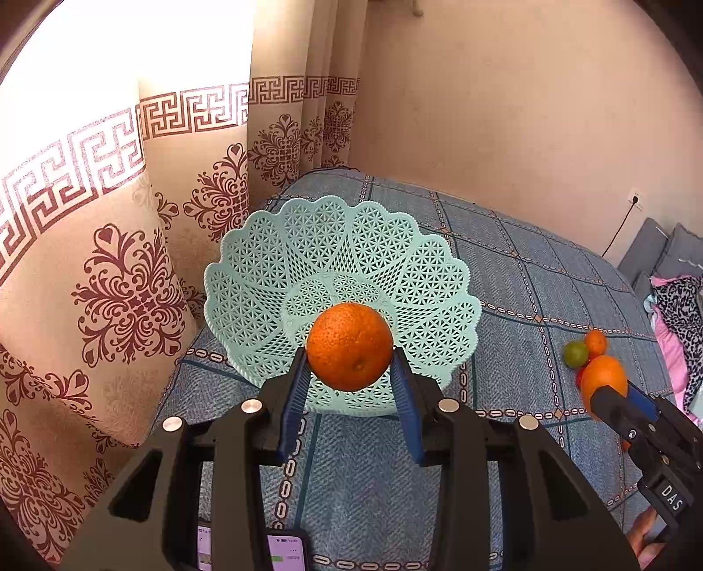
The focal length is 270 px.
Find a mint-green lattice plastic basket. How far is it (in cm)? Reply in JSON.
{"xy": [280, 246], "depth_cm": 25.7}
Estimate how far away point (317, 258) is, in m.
0.275
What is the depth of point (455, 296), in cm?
22.3
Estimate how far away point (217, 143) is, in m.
0.230
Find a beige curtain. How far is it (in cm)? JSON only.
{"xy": [131, 246], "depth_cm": 14.4}
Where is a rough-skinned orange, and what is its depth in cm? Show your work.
Pixel: (349, 346)
Endpoints: (327, 385), (371, 308)
Apparent size = √((371 − 327)² + (385 − 308)²) = 89 px
Actual size ≈ 3.7 cm
Distance = focal length × actual size ÷ apparent size = 270 × 3.7 ÷ 89 = 11.2 cm
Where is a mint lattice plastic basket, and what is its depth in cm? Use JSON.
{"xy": [263, 272], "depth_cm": 24.3}
